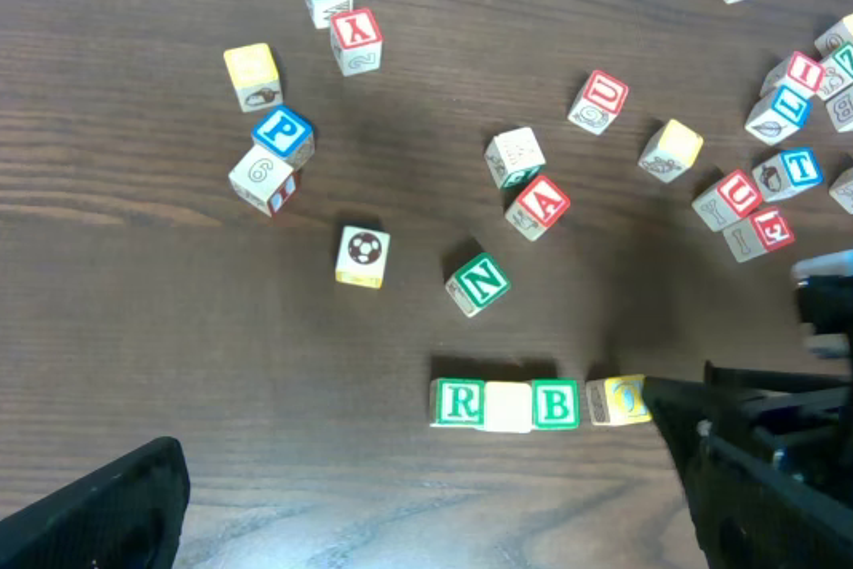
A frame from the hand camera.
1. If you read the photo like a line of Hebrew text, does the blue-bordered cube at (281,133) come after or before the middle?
after
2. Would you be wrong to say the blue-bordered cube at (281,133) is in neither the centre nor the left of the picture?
yes
